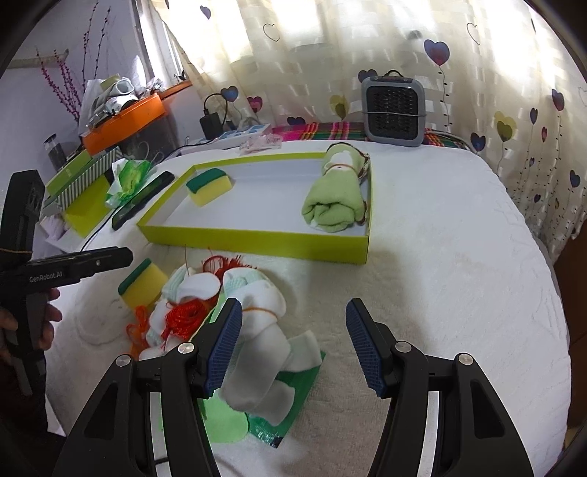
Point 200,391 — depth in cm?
6.0 cm
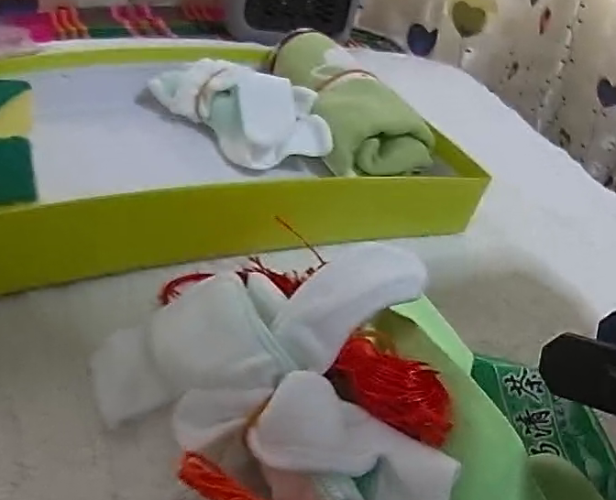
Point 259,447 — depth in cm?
12.0 cm
